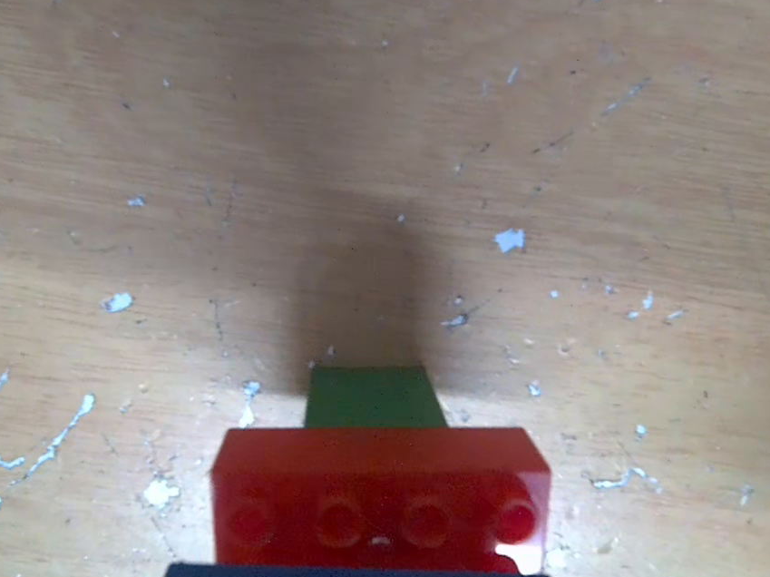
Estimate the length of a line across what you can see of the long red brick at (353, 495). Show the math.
True span ≈ 6.0 cm
Opposite edges: (213, 491), (547, 501)
Span in pixels = √((547 − 213)² + (501 − 491)²) = 334 px
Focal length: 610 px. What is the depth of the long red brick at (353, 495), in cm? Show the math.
Distance = focal length × true span ÷ span in pixels = 610 × 6.0 ÷ 334 = 11.0 cm
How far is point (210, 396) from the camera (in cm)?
16.7
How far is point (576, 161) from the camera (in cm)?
15.2
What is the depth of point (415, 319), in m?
0.162
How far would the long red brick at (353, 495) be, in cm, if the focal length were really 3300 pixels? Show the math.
Distance = focal length × true span ÷ span in pixels = 3300 × 6.0 ÷ 334 = 59.3 cm
